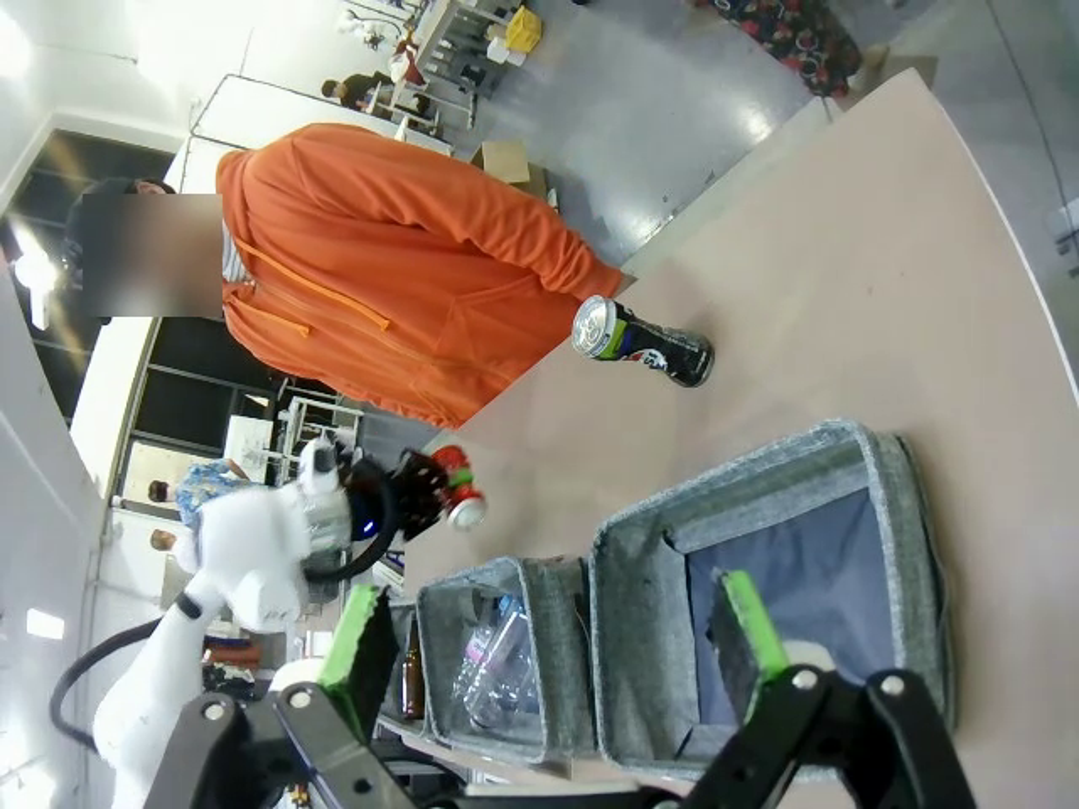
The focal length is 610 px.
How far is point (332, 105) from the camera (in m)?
4.987
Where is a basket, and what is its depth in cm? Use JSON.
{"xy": [923, 592], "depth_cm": 29.5}
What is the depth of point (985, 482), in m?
0.316
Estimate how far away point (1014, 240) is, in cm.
31.3
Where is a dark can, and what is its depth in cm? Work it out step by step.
Pixel: (639, 348)
Endpoints: (575, 318), (708, 373)
Apparent size = sqrt((708 - 575)**2 + (373 - 318)**2) = 144 px
Actual size ~ 14.0 cm
Depth = focal length * actual size / apparent size = 610 * 14.0 / 144 = 59.3 cm
